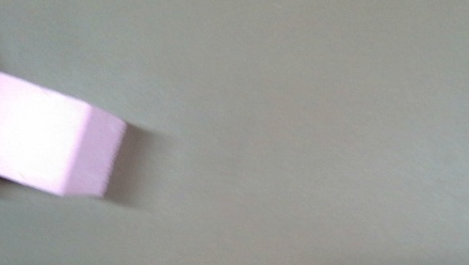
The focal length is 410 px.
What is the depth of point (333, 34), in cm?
32.0
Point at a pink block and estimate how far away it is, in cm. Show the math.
Pixel: (38, 137)
Opposite edges: (30, 186), (61, 94)
Apparent size = sqrt((61 - 30)**2 + (186 - 94)**2) = 97 px
True size ~ 5.9 cm
Depth = focal length * true size / apparent size = 410 * 5.9 / 97 = 24.9 cm
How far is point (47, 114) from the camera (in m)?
0.253
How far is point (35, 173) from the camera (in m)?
0.252
